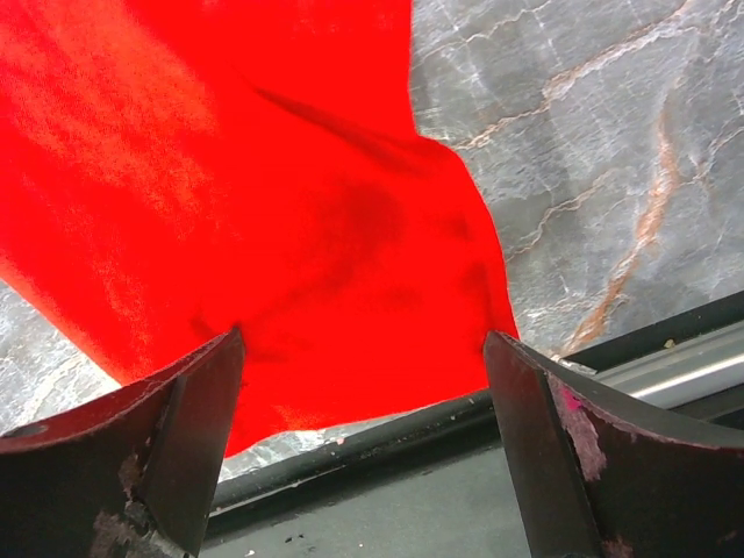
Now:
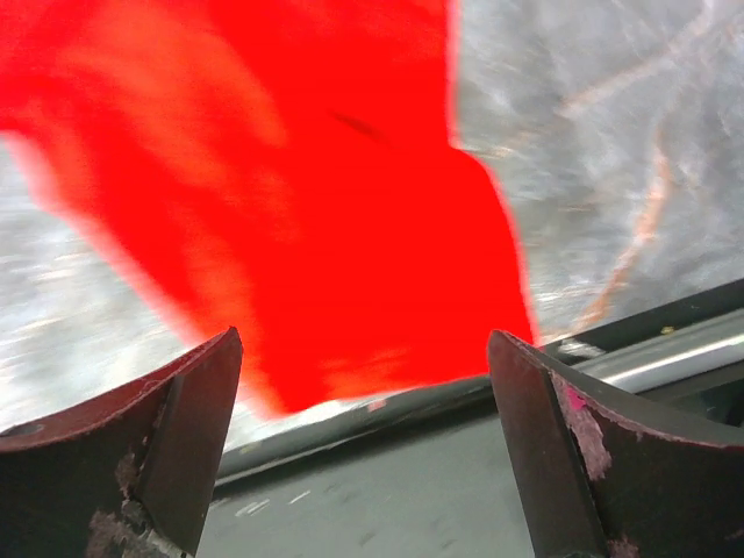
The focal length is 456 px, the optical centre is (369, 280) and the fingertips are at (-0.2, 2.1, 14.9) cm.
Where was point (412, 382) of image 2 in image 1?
[383, 408]
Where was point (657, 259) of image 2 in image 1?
[661, 266]
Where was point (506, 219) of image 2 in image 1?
[487, 212]
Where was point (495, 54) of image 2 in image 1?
[468, 21]
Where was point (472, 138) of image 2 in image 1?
[443, 126]
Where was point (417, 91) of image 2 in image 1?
[375, 68]
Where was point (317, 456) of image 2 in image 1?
[272, 502]
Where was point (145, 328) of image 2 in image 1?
[60, 361]
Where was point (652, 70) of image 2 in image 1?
[655, 39]
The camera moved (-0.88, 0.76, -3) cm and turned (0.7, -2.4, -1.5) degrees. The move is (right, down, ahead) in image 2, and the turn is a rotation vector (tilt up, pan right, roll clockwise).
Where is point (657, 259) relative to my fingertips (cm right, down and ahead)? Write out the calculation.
Match in image 1: (661, 266)
Lens distortion: small
Without the rotation = (661, 266) rotated by (-0.7, 2.4, 1.5) degrees = (689, 279)
Shift in x = 689 − 657 = 32 px
Pixels from centre = 689 − 369 = 320 px
Depth = (focal length × move right − pixels from centre × move ahead) / shift = (456 × (-0.88) − 320 × (-3)) / 32 = (-401.28 − (-960)) / 32 = 558.72 / 32 = 17.5 cm
Right of the camera = (x − centre x) × depth / focal length = (657 − 369) × 17.5 / 456 = 11.1 cm
Down from the camera = (y − centre y) × depth / focal length = (259 − 280) × 17.5 / 456 = -0.8 cm
From the fingertips = (right, down, depth) − fingertips = (11.1, -0.8, 17.5) − (-0.2, 2.1, 14.9) = (11.3, -2.9, 2.6) cm
Between the fingers? no
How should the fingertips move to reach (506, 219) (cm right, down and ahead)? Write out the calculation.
Match in image 1: (487, 212)
Lens distortion: too large to triangulate
Estimated depth ≈ 17.6 cm
Right of the camera = (x − centre x) × depth / focal length = (506 − 369) × 17.6 / 456 = 5.3 cm
Down from the camera = (y − centre y) × depth / focal length = (219 − 280) × 17.6 / 456 = -2.4 cm
From the fingertips = (right, down, depth) − fingertips = (5.3, -2.4, 17.6) − (-0.2, 2.1, 14.9) = (5.5, -4.5, 2.7) cm
Between the fingers? no
